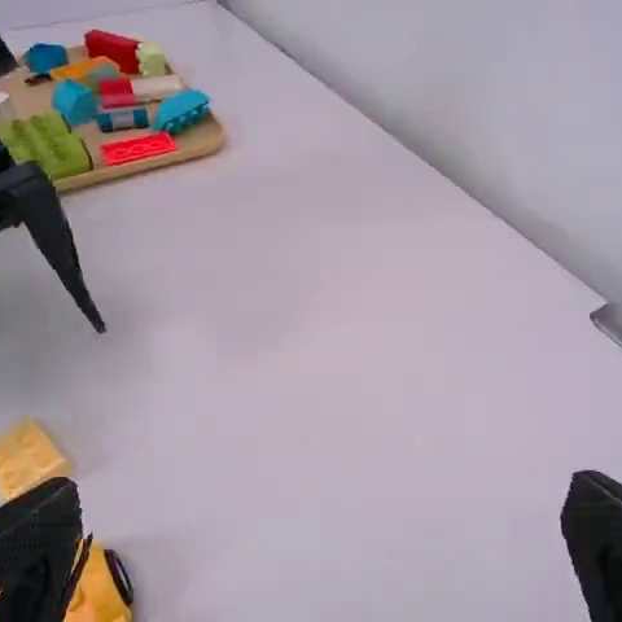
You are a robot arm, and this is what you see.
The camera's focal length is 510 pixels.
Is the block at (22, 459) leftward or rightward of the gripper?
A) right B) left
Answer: B
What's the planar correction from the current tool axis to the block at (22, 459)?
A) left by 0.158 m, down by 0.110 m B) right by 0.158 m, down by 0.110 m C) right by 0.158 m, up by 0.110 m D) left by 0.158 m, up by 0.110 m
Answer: A
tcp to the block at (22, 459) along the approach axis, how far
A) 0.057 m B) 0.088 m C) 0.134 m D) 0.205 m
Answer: C
